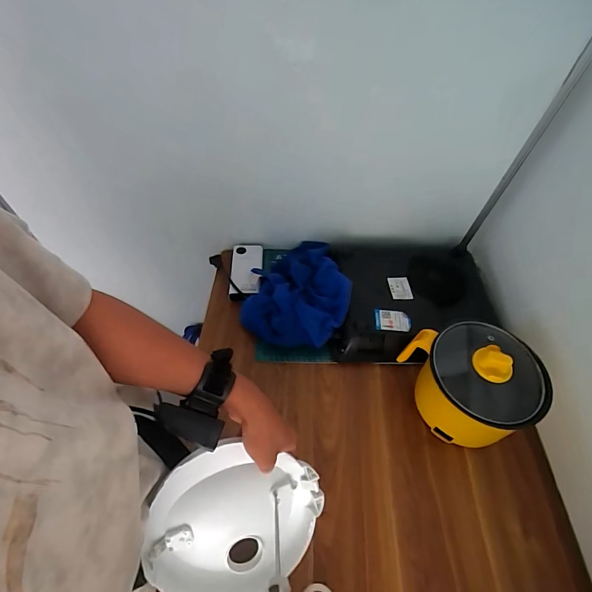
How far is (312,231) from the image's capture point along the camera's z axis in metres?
0.80

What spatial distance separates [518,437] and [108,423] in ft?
2.04

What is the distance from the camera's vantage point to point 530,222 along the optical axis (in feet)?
2.49

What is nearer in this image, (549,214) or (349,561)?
(349,561)

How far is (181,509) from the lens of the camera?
1.488ft

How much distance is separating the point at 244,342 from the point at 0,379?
19.18 inches

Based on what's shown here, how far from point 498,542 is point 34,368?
1.999 feet

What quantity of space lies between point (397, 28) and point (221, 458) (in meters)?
0.48

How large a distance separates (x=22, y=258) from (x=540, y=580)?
0.70 m

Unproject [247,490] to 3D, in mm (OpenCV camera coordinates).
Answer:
(-63, 251, 473)

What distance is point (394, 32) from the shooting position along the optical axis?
0.25 m

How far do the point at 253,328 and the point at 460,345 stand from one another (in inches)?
14.63

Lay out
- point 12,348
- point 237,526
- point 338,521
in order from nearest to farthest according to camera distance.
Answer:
1. point 12,348
2. point 237,526
3. point 338,521

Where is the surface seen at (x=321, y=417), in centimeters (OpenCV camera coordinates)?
(4.4, 20.7, 62.7)

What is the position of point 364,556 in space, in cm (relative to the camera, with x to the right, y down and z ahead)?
(9.6, 36.2, 51.1)

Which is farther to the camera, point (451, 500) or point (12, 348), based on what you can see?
point (451, 500)

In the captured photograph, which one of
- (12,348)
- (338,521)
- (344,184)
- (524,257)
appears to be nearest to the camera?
(12,348)

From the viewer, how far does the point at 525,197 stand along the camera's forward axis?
0.73 metres

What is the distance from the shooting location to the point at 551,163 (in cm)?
68.0

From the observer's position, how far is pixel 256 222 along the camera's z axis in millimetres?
757

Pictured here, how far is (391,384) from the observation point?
2.158ft

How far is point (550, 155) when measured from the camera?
2.197 ft

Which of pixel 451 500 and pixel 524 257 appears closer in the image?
pixel 451 500
